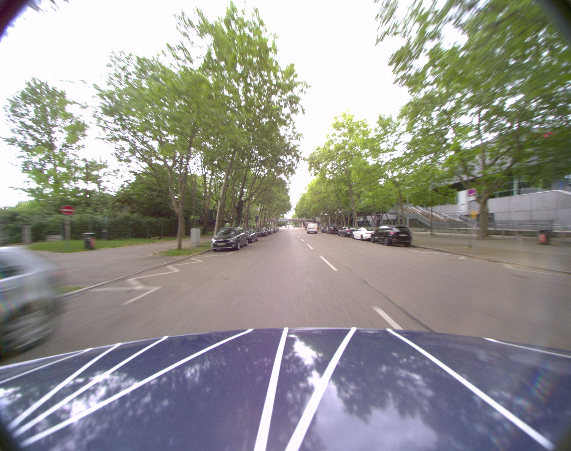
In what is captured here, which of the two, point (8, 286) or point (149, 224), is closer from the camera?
point (8, 286)

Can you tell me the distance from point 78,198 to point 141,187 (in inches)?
254

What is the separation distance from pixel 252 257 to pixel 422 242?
1466cm

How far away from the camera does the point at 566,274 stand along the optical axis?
6931mm

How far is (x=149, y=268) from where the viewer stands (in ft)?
27.5

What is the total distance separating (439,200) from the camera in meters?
27.4

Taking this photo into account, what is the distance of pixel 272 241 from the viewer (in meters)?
21.5

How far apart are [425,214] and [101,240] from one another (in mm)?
52436

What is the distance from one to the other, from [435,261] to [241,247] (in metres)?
11.2

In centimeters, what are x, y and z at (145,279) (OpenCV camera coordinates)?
(-482, 177, 683)

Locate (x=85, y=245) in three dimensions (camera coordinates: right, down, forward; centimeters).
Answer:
(-1264, 111, 1259)

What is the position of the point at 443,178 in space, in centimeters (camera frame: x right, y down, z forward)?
(2057, -651, 2636)

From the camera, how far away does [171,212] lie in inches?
1073

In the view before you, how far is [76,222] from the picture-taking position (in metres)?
16.2

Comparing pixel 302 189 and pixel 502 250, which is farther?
pixel 302 189

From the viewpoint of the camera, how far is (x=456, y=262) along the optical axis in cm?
868

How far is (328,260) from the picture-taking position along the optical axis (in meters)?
8.75

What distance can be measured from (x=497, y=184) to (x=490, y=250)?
14179mm

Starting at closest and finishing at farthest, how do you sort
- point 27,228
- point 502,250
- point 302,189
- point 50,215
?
point 502,250, point 27,228, point 50,215, point 302,189

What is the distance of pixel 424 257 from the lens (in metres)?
9.85

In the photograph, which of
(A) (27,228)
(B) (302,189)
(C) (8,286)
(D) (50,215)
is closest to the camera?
(C) (8,286)

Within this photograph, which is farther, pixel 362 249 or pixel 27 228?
pixel 27 228

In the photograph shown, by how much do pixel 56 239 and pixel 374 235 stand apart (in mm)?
26448
